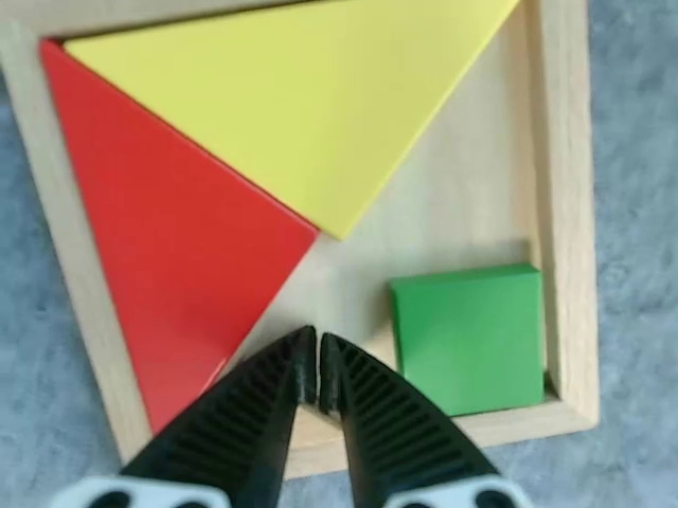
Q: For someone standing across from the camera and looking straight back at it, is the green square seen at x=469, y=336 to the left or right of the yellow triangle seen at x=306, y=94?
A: Left.
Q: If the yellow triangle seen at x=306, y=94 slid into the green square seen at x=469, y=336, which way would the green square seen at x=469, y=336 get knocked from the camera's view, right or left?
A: Right.
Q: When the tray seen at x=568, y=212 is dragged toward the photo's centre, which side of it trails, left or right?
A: Right.
